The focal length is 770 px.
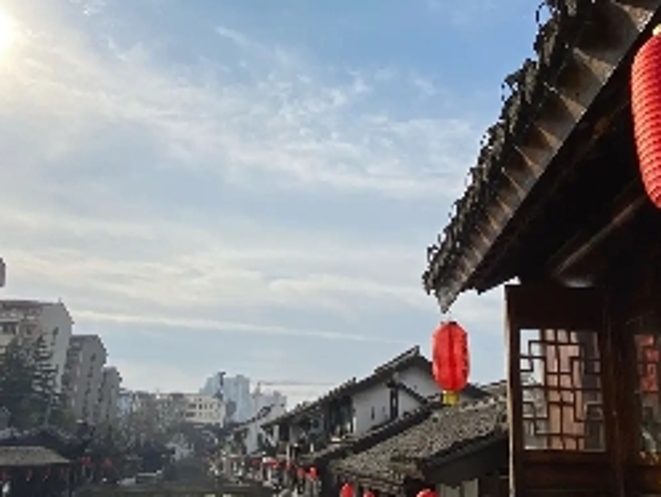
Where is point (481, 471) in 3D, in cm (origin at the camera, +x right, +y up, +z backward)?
(215, -311, -1051)

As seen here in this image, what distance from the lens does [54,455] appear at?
43220 mm

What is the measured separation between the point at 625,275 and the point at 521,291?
795mm

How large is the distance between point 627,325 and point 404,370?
32844 mm

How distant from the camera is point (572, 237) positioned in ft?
19.1

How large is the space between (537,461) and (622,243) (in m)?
1.76

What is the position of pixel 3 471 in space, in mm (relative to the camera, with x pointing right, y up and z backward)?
(-14603, -10146, -36063)

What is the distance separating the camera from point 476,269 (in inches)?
214

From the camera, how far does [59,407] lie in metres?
67.5

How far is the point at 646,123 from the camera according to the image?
2477 mm

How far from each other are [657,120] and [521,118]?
4.01 feet

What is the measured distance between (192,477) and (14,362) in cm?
2470

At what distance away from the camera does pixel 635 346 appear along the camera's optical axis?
5.61 metres

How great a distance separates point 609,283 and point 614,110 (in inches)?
124

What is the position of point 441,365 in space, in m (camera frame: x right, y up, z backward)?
(1.26, -1.29, -8.35)

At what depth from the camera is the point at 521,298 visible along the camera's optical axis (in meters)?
5.93

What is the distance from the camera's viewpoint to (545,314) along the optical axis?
19.5 feet

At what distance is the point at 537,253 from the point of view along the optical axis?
242 inches
